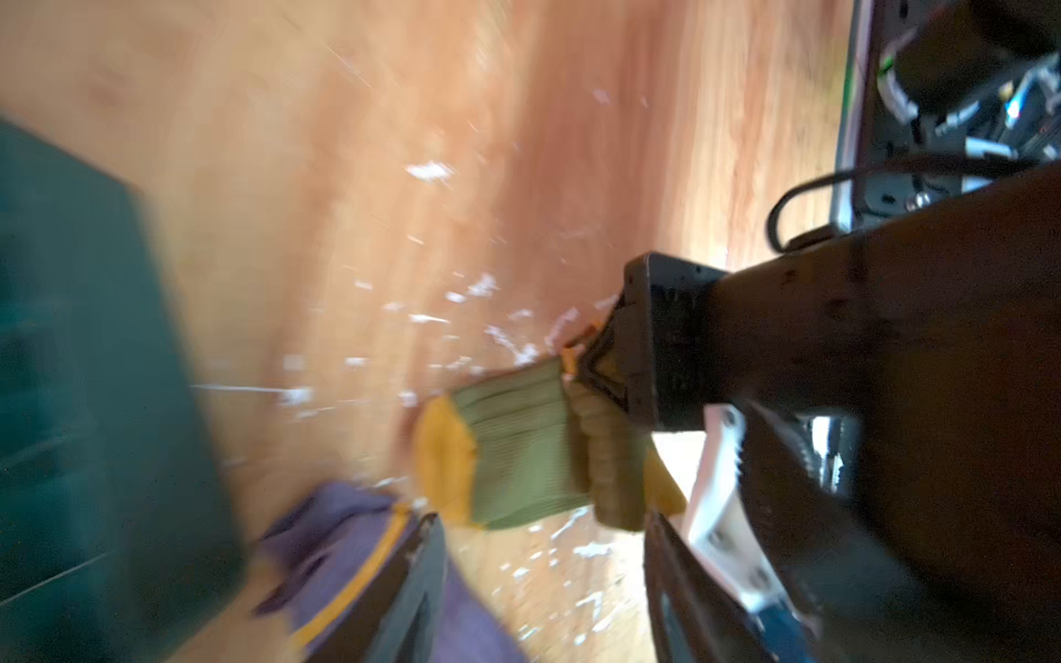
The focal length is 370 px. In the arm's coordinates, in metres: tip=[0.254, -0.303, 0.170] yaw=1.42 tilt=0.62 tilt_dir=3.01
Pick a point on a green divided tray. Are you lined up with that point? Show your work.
Green divided tray: at (119, 535)
Where the gripper would land, going straight down: (537, 441)
Error right in the picture ≈ -0.194 m
Error up in the picture ≈ -0.029 m
Picture right, in the arm's axes = (cos(yaw), sin(yaw)) = (cos(1.42), sin(1.42)) = (0.150, 0.989)
Picture up, in the arm's axes = (-sin(yaw), cos(yaw)) = (-0.989, 0.150)
Move = error right × picture right + error up × picture up = -0.194 × (0.150, 0.989) + (-0.029) × (-0.989, 0.150) = (0.000, -0.196) m
Goal = tip + move = (0.254, -0.303) + (0.000, -0.196) = (0.254, -0.499) m
Length of the move = √(0.000² + (-0.196)²) = 0.196 m
Lined up (within 0.02 m)? 0.196 ≥ 0.02, so no
